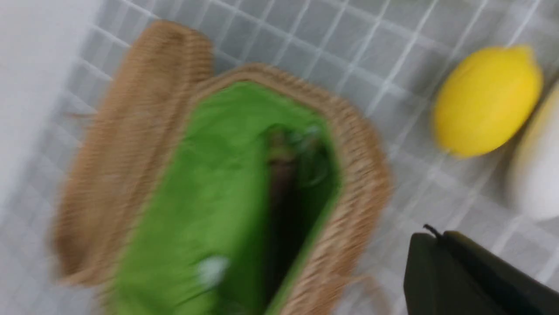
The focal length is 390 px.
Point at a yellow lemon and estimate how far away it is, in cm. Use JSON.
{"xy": [490, 91], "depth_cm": 28.4}
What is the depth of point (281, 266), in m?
0.376
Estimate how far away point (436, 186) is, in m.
0.350
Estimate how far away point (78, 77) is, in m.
0.534
